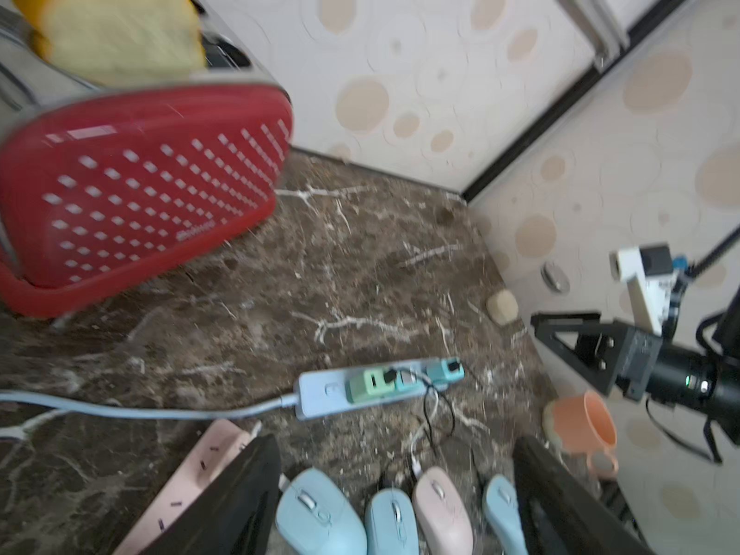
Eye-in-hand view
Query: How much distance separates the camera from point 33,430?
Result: 10.3 inches
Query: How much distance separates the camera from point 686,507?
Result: 21.0 inches
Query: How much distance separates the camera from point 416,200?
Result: 28.4 inches
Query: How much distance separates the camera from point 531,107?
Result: 27.5 inches
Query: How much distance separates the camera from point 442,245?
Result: 27.0 inches
